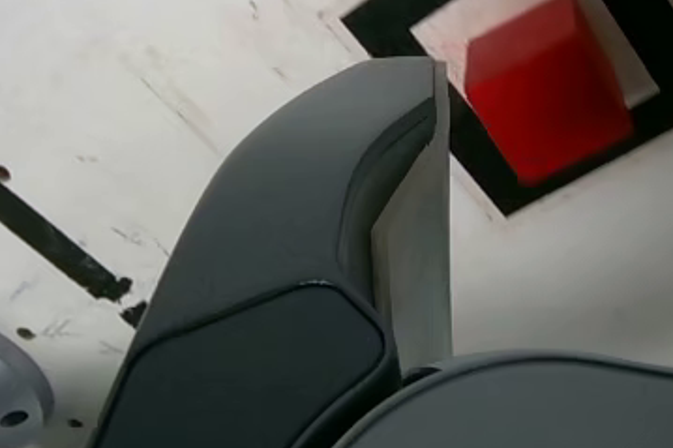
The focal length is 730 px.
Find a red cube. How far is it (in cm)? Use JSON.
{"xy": [550, 85], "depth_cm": 21.5}
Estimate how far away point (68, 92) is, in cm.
28.7
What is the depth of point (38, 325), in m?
0.364
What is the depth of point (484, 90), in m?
0.218
